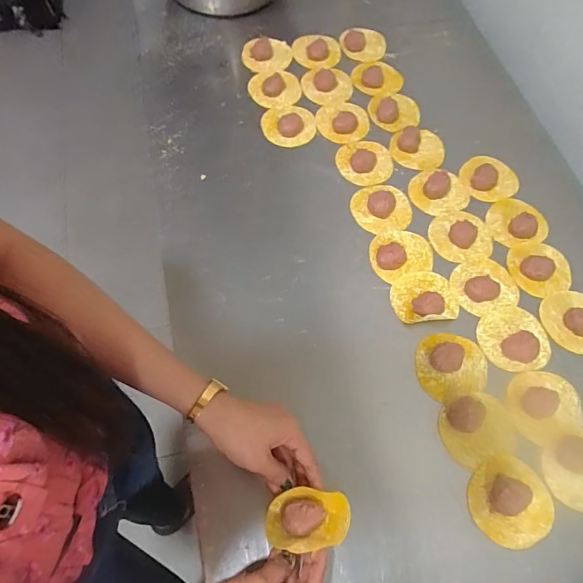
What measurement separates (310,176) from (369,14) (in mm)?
470

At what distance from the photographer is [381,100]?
68.5 cm

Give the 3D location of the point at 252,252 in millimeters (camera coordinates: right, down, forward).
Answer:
(-51, -51, 566)

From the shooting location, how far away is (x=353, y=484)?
17.33 inches

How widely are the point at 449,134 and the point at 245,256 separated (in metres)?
0.524

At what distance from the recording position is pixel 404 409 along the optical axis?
0.472 metres

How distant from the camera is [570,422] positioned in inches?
18.22

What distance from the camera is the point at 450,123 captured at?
32.36 inches

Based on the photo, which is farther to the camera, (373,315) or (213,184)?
(213,184)

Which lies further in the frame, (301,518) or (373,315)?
(373,315)

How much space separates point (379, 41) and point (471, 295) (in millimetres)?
488

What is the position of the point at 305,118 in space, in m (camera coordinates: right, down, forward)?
(0.022, -0.266, 0.666)

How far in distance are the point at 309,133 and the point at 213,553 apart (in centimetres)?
56.1

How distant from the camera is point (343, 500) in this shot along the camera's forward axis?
16.67 inches

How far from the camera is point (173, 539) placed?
1093 millimetres

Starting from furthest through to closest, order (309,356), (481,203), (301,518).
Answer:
1. (481,203)
2. (309,356)
3. (301,518)

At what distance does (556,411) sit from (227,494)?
1.217 feet

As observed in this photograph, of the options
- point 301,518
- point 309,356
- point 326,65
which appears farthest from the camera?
point 326,65

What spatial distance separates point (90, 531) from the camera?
0.355 metres

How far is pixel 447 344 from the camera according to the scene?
1.629 feet

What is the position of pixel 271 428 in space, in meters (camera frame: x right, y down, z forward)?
(-0.018, 0.125, 0.387)

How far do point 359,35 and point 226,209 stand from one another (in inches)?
15.60

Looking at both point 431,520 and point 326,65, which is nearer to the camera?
point 431,520
